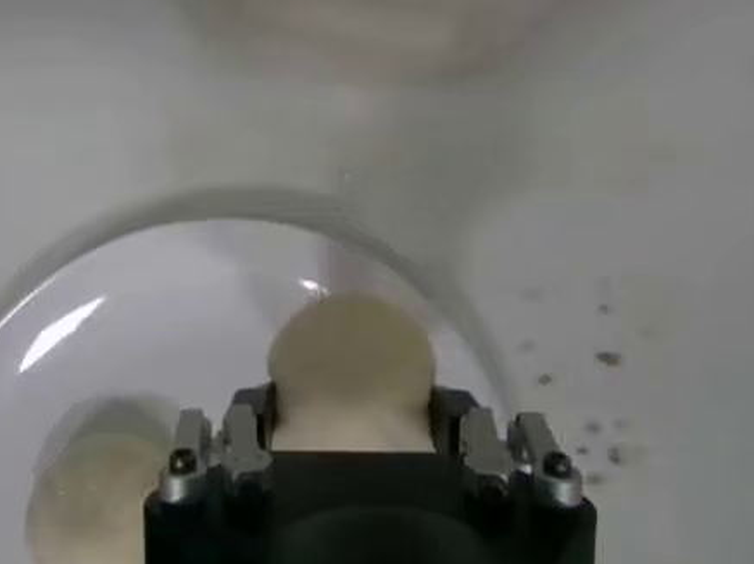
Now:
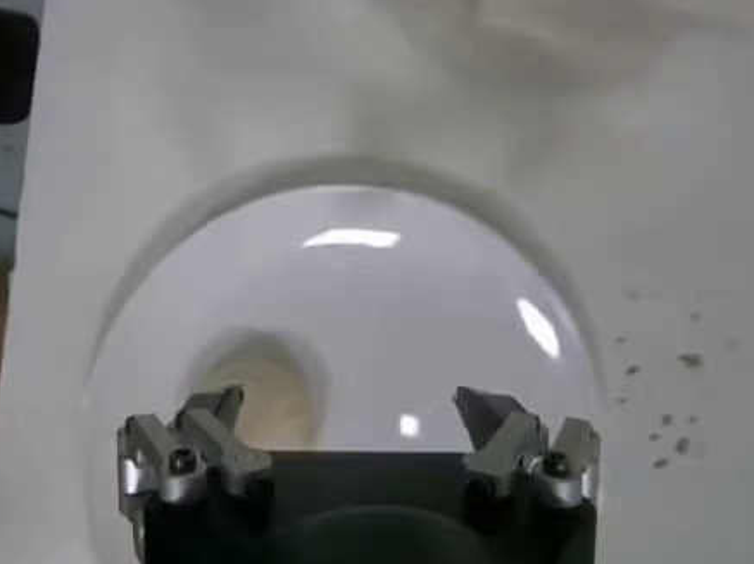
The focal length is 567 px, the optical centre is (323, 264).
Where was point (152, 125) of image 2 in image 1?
out of view
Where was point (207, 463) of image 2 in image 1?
on the gripper
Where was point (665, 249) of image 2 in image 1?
[556, 241]
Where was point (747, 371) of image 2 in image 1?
[671, 361]
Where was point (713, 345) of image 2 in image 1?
[627, 339]
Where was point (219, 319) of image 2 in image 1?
[71, 390]
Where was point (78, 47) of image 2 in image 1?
out of view
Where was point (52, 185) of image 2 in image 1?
out of view
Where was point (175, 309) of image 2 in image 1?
[17, 386]
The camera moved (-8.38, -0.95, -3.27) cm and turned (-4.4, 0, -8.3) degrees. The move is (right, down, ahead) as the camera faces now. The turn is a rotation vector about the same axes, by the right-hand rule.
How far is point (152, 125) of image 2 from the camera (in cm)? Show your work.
In image 1: out of view, so can't triangulate
Estimated depth ≈ 36.1 cm
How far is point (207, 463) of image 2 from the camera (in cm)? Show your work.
In image 1: it moves with the camera, so can't triangulate
Estimated depth ≈ 15.5 cm
